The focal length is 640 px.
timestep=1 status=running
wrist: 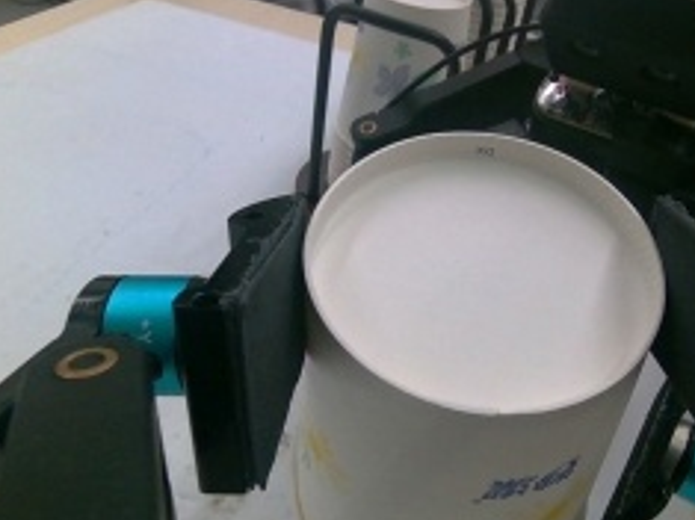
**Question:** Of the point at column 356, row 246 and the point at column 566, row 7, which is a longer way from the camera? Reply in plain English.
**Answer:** Looks like the point at column 566, row 7.

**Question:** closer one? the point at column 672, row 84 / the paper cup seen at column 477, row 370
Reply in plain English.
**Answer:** The paper cup seen at column 477, row 370 is in front.

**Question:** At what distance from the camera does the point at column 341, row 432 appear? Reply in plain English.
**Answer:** About 8.9 centimeters from the camera.

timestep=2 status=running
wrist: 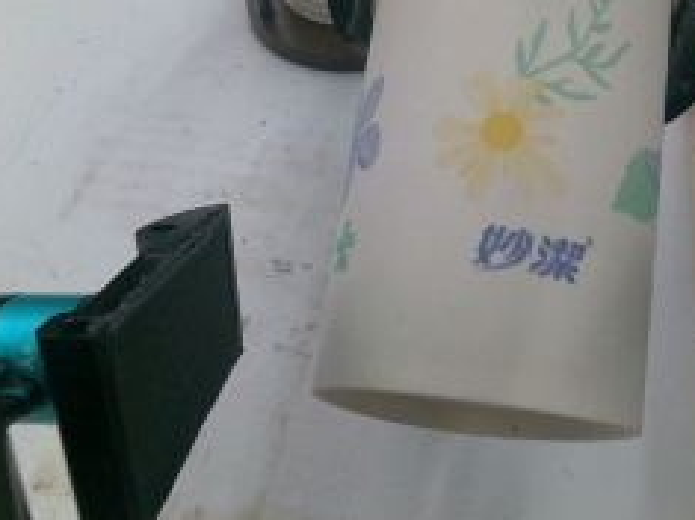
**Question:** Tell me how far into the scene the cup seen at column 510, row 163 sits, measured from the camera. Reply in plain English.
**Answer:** The camera is 9.2 centimeters from the cup seen at column 510, row 163.

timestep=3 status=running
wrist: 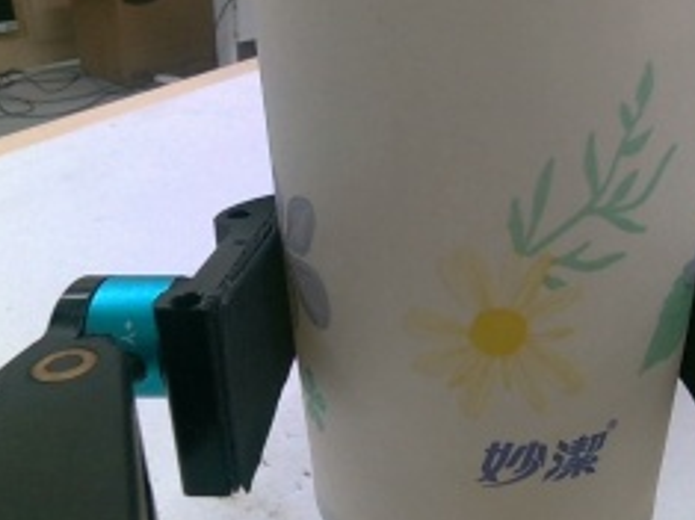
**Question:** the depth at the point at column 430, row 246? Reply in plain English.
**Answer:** Close to 7.4 centimeters.

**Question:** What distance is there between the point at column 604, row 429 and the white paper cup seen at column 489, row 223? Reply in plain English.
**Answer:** 3.3 centimeters or so.

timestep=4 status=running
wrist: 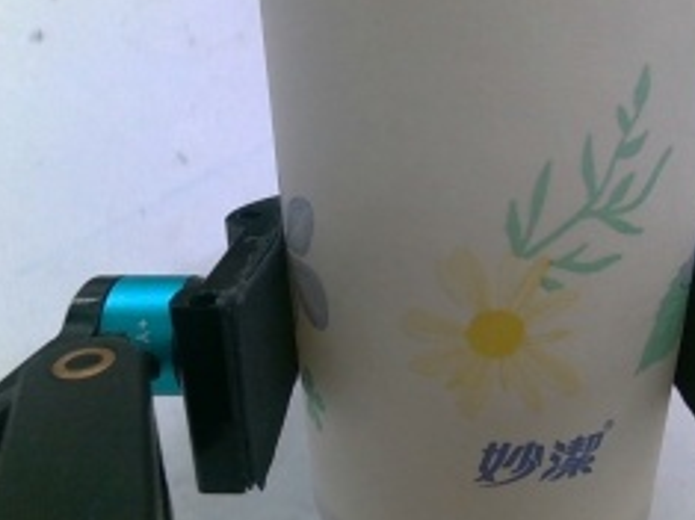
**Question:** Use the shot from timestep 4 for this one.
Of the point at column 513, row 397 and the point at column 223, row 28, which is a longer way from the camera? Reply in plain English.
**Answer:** Farther: the point at column 223, row 28

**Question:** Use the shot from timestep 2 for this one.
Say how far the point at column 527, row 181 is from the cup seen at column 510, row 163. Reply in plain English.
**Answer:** I get 0.4 centimeters.

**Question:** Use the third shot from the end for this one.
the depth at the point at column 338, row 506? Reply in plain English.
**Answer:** 20.9 centimeters from the camera.

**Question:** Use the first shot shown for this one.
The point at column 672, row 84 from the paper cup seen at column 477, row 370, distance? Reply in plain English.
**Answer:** roughly 9.8 centimeters

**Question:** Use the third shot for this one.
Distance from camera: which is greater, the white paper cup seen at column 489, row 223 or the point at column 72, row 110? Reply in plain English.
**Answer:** I'd go with the point at column 72, row 110.

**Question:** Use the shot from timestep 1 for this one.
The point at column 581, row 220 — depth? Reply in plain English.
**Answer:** It's 9.2 centimeters away.

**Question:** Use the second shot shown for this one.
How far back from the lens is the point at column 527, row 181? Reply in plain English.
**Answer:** I'd estimate 9.2 centimeters.

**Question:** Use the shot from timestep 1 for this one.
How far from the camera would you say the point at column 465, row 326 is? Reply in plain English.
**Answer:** 8.2 centimeters, roughly.

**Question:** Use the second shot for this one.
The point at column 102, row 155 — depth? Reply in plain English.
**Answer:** Roughly 30.4 centimeters from the viewpoint.

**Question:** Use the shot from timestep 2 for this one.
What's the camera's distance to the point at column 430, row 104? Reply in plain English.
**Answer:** About 9.7 centimeters.

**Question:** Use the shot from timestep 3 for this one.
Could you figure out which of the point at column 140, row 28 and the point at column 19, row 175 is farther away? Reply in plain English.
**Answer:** Looks like the point at column 140, row 28.

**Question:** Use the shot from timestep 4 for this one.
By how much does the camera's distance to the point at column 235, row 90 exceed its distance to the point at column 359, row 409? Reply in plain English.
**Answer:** Looks like 13.9 centimeters.

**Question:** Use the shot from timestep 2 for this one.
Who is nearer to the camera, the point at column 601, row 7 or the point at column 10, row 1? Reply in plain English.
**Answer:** The point at column 601, row 7 is closer to the camera.

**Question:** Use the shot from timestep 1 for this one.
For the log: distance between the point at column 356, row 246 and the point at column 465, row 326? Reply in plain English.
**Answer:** That's roughly 1.9 centimeters.

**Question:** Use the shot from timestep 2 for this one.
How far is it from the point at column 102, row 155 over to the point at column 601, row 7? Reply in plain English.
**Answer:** Best guess: 25.8 centimeters.

